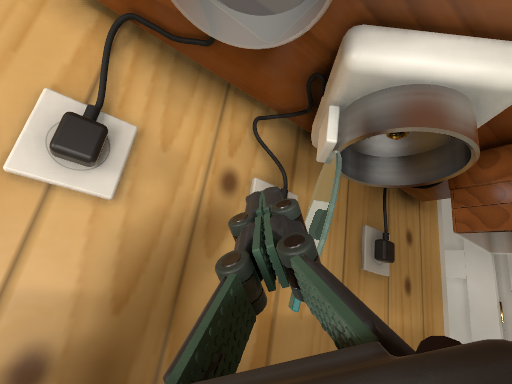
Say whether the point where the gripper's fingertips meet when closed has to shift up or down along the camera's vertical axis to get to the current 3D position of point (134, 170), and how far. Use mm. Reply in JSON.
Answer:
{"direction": "up", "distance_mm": 39}

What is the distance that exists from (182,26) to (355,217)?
1.339ft

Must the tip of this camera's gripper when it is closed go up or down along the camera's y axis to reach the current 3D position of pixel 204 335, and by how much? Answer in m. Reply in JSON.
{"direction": "down", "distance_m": 0.028}

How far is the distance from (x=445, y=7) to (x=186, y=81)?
0.274 metres

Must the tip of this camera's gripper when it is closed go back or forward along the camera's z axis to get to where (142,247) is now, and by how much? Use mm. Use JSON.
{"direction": "forward", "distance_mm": 102}

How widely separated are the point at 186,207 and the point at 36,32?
8.68 inches

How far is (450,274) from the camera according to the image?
1346 mm

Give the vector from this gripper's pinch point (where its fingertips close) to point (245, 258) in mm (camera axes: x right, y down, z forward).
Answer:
(-12, 12, -61)

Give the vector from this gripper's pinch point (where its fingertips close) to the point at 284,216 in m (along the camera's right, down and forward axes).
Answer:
(0.007, -0.003, -0.033)

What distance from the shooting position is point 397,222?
1.898ft

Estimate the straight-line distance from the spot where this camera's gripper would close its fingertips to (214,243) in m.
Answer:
0.167

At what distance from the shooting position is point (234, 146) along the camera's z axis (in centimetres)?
36.0

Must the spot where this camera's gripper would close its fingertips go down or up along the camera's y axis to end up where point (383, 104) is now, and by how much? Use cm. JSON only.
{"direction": "up", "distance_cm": 9.6}

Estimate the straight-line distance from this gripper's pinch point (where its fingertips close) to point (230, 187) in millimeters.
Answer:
182

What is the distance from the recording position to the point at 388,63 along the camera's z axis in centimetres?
22.4

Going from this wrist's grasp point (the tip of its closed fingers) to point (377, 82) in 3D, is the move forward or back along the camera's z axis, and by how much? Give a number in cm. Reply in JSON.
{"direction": "forward", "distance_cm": 6.9}

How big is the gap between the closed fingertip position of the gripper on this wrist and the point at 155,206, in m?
0.165

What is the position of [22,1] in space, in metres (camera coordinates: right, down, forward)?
(-0.221, -0.180, 0.247)

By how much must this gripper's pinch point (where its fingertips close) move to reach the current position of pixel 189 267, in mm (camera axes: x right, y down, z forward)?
(-83, 70, 126)

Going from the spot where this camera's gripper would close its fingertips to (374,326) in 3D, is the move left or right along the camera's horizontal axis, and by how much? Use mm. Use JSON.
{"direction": "right", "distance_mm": 22}
